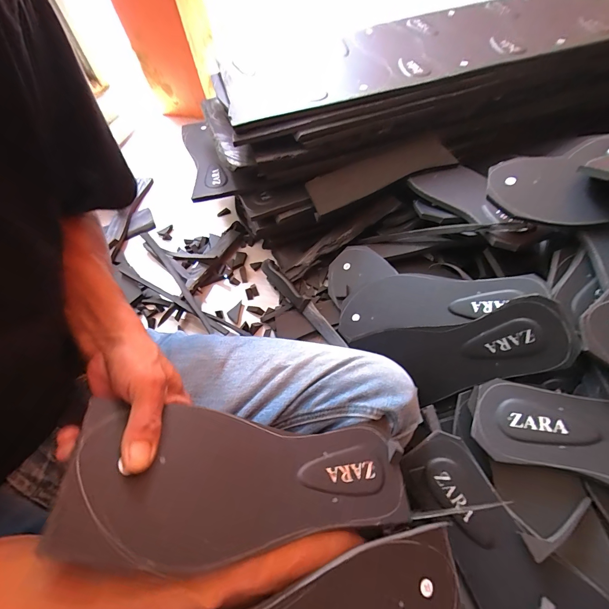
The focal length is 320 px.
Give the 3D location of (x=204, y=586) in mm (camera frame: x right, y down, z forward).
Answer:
(-64, 181, 207)

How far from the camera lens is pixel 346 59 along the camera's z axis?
0.618 metres

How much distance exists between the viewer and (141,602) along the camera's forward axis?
19.6 cm

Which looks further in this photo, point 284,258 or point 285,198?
point 284,258

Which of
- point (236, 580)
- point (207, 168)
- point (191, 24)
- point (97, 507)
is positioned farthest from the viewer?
point (191, 24)

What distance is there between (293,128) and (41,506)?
1.735ft

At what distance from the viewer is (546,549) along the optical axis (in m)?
0.279

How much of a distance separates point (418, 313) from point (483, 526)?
22.8 centimetres

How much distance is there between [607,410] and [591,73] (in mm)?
576

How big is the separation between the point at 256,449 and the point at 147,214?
0.618 meters

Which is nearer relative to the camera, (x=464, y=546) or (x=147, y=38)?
(x=464, y=546)

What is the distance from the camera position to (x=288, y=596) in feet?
0.719

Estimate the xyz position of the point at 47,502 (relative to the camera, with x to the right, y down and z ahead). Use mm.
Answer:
(-219, 169, 274)

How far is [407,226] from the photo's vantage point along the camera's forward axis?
0.545m

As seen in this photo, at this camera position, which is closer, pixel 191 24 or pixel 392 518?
pixel 392 518

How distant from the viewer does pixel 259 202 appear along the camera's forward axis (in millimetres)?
543

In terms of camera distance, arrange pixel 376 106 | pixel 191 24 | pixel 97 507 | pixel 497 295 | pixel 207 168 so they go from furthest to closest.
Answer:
pixel 191 24, pixel 207 168, pixel 376 106, pixel 497 295, pixel 97 507

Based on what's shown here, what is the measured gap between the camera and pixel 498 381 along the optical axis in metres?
0.341

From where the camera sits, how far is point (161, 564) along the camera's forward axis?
192mm

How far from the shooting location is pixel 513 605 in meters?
0.284

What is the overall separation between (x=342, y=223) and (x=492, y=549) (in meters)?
0.458

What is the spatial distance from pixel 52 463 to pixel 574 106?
2.901 ft

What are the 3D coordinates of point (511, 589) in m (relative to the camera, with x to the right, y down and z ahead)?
(0.185, 0.254, 0.288)
